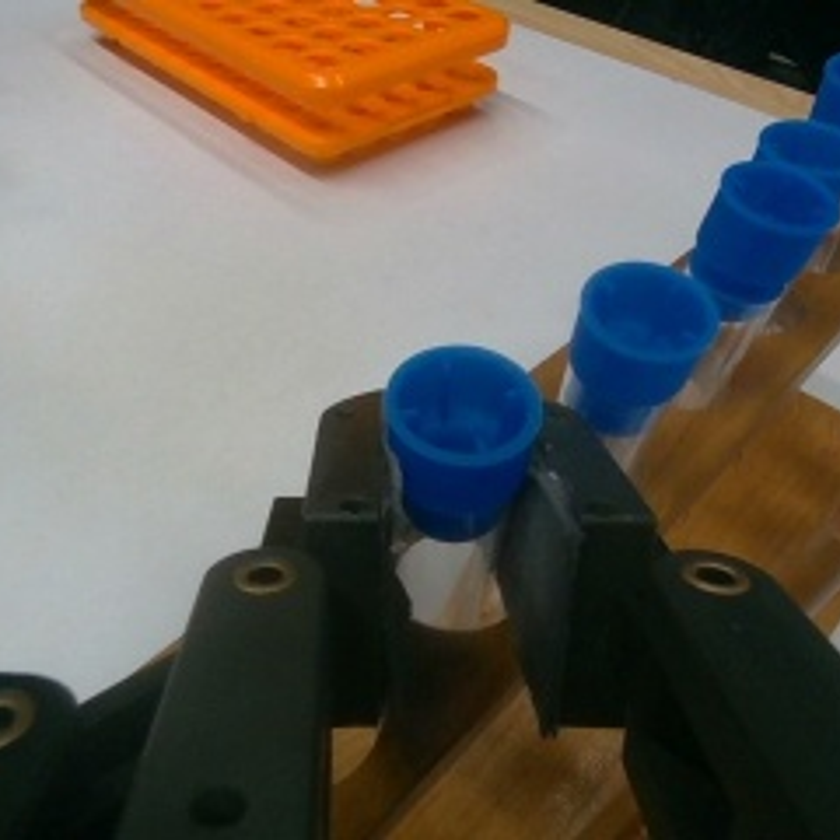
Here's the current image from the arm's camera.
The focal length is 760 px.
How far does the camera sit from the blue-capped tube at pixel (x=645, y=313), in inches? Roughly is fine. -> 3 in.
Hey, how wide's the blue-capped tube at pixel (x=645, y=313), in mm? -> 12 mm.
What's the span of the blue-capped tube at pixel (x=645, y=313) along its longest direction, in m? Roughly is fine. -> 0.02 m.
